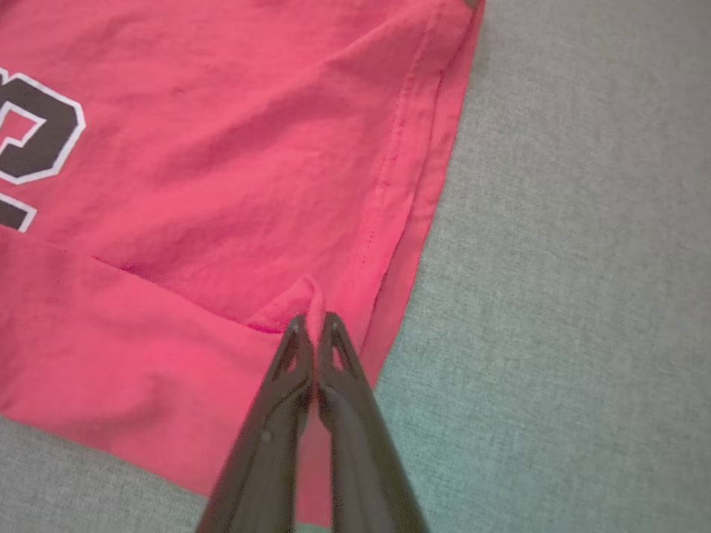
> Assess if the surface at <231, 398> is at a larger distance from the camera than the surface at <539, 448>.
no
> Along the viewing direction, how far away is the surface at <709, 217>?
Somewhere near 186 millimeters.
> Depth to the surface at <17, 109>, please.
137 millimeters, roughly.
> Depth to the surface at <257, 275>, please.
Roughly 137 millimeters from the viewpoint.
